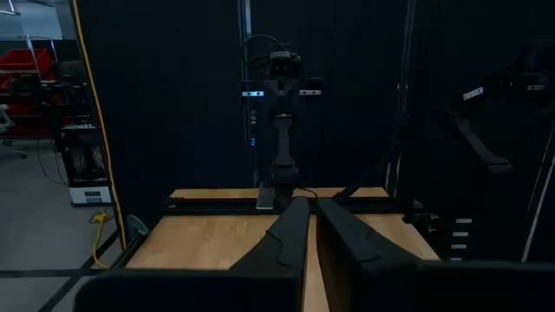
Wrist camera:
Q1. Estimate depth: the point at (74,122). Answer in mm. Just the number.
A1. 2407

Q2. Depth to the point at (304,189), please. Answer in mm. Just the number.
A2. 923

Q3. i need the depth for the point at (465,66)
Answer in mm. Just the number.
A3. 1168

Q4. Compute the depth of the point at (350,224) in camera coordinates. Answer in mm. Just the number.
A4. 77

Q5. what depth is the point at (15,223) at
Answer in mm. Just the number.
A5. 2429

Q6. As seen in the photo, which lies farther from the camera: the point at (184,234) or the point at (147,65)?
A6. point at (147,65)

